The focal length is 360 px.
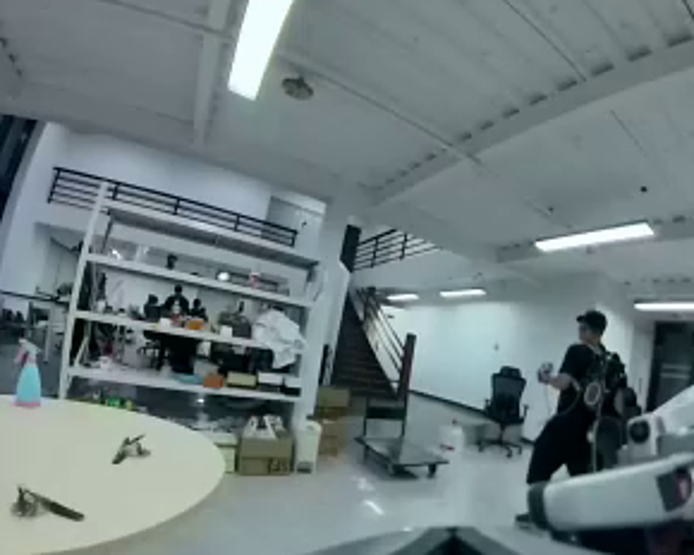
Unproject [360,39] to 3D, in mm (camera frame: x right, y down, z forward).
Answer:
(23, -1466, 2122)

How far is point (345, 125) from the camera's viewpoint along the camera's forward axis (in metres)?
3.095

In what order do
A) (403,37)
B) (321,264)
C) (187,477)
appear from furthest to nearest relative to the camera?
(321,264) → (403,37) → (187,477)

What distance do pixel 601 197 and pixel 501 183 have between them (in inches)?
39.25

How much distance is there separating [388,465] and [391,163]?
9.552 feet

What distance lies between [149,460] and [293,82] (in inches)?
81.26

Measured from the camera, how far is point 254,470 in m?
2.671

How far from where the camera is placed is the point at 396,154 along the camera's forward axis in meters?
3.354

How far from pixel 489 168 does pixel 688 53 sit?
1.915 metres

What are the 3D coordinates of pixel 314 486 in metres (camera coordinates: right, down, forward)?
(-0.330, 1.688, 2.686)

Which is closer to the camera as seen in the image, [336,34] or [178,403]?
[336,34]

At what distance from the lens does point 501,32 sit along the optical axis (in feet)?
5.745

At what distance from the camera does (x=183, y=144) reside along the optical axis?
351.1 cm

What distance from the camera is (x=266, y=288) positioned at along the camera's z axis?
336.1 centimetres

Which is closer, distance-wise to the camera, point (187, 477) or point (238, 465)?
point (187, 477)

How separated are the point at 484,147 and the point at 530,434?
4002 mm

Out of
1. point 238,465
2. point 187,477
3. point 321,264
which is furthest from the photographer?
point 321,264

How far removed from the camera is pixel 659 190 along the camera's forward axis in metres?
2.440

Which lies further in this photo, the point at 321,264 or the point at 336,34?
the point at 321,264

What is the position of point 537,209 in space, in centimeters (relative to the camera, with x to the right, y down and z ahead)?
(194.6, -78.4, 347.3)

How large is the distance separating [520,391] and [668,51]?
4239 mm

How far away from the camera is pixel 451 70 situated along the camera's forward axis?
2169 millimetres

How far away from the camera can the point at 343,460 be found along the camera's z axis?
3.383 m
